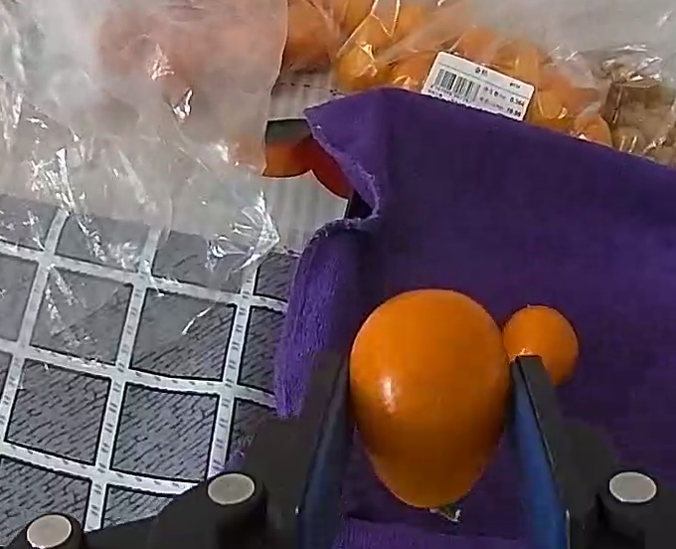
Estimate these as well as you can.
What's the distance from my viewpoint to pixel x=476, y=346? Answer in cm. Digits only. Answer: 10.7
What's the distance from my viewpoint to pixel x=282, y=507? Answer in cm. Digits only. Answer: 8.0
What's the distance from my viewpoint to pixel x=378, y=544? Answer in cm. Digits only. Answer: 16.5
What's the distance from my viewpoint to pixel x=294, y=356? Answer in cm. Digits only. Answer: 20.0
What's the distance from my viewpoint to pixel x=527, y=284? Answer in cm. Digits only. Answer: 26.9
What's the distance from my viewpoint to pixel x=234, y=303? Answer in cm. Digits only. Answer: 23.9
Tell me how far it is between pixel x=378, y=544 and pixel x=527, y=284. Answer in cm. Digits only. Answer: 14.8
